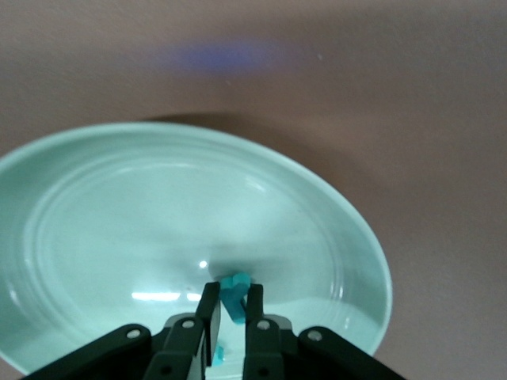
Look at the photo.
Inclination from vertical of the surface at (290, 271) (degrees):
86
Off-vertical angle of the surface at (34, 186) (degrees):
45
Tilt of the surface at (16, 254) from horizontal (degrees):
34
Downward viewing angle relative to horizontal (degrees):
60
